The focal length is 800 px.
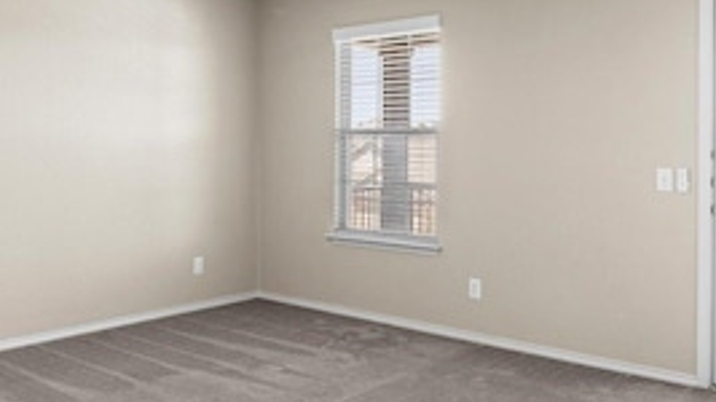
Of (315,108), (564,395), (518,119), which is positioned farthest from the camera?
(315,108)

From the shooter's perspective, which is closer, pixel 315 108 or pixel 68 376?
pixel 68 376

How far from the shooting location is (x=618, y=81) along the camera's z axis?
4621mm

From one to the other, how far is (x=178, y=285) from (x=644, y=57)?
3.54 meters

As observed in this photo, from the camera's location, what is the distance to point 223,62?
20.3ft

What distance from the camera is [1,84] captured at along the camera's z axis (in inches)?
187

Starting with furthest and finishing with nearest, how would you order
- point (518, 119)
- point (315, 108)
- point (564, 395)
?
point (315, 108) > point (518, 119) > point (564, 395)

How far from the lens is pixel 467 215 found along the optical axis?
5.35 m

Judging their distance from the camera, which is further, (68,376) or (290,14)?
(290,14)

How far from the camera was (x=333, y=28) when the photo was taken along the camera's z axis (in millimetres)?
5953

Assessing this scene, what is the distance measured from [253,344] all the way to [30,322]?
142 centimetres

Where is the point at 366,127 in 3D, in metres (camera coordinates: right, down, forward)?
(0.04, -0.55, 5.94)

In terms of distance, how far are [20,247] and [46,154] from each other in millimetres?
617

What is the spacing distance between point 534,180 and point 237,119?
2.51 metres

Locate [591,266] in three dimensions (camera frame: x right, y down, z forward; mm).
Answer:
(1330, 367, 4790)

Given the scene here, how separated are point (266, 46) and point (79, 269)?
2.33 metres

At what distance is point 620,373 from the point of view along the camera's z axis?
4.64 metres

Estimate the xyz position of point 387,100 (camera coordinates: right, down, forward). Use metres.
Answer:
(0.20, -0.74, 5.81)

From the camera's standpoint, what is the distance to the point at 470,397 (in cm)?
414

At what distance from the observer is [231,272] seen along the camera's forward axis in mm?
6378

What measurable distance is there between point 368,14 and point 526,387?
2.81m

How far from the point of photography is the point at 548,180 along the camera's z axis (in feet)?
16.3

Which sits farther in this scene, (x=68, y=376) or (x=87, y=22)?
(x=87, y=22)
